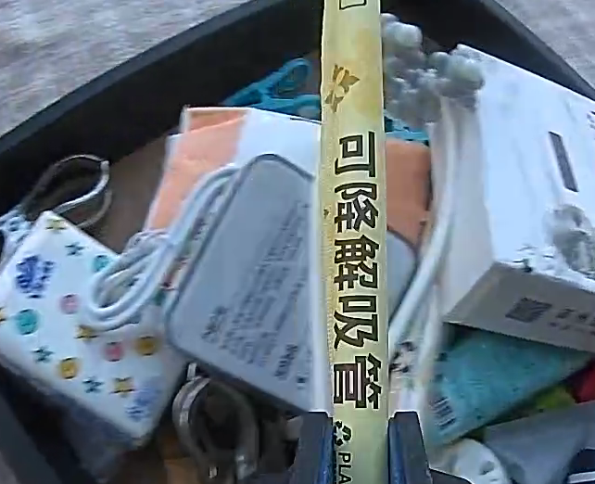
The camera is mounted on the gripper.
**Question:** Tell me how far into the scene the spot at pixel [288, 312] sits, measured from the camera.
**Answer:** 0.173 metres

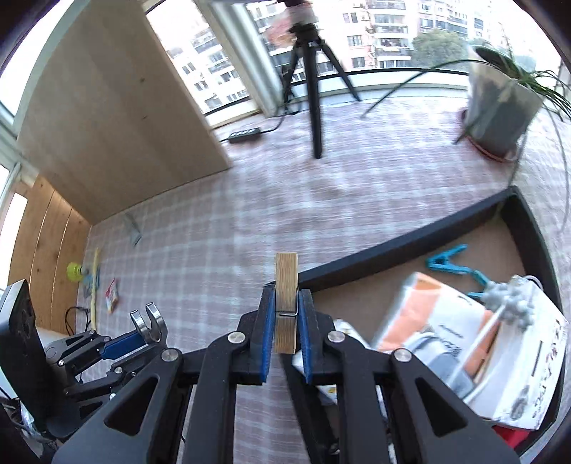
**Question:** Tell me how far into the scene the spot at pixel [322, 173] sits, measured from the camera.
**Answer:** 0.285 metres

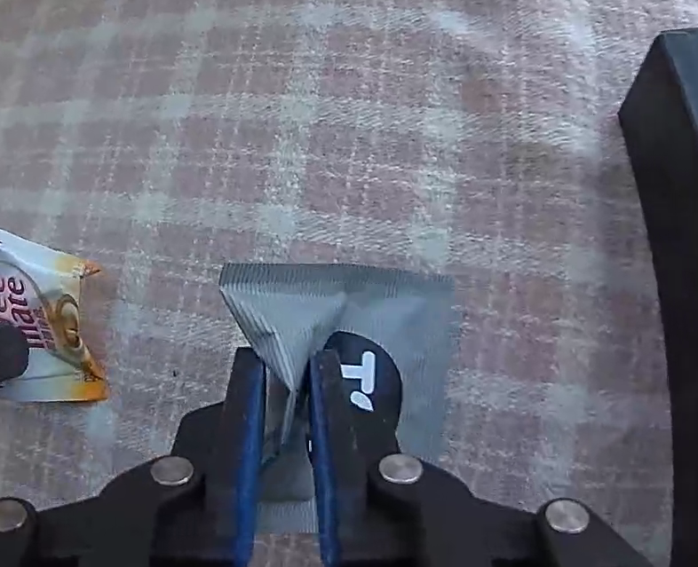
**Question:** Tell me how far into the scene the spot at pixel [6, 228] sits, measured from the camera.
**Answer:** 0.195 metres

